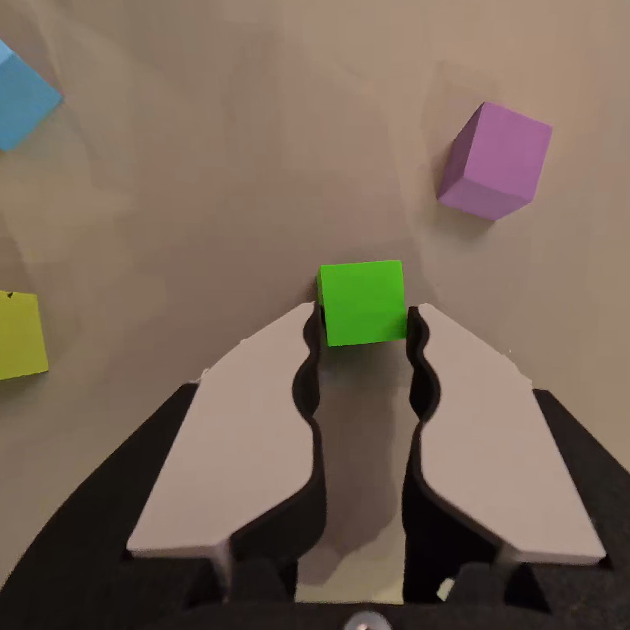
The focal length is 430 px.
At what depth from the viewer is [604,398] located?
15.8 cm

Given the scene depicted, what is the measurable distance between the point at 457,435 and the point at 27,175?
6.21 inches

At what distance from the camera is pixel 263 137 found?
0.158 m

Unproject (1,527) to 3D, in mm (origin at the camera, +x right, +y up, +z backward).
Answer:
(-103, -72, -153)

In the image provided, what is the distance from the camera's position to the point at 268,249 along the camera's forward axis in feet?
0.516

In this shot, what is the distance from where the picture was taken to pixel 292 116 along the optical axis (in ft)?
0.518

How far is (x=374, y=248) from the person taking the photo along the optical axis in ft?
0.518

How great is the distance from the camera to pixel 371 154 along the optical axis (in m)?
0.159

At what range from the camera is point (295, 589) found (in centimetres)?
15.4

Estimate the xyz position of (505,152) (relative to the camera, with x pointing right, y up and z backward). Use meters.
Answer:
(0.062, 0.052, -0.134)

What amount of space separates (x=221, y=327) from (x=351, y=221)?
60 millimetres

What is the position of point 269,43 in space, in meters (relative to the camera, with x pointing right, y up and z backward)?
(-0.014, 0.093, -0.158)

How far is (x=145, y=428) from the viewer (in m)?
0.085

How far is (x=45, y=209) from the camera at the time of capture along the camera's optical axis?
156 millimetres
